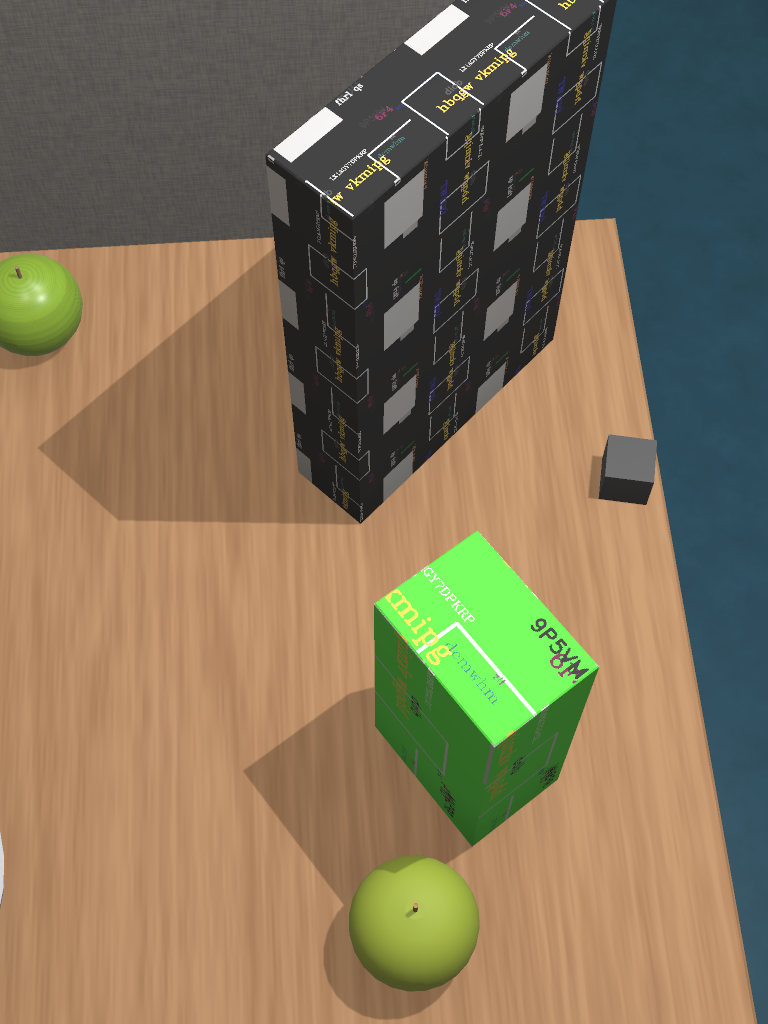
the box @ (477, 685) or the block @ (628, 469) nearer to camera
The box
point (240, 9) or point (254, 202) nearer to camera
Point (240, 9)
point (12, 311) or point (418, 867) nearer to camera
Point (418, 867)
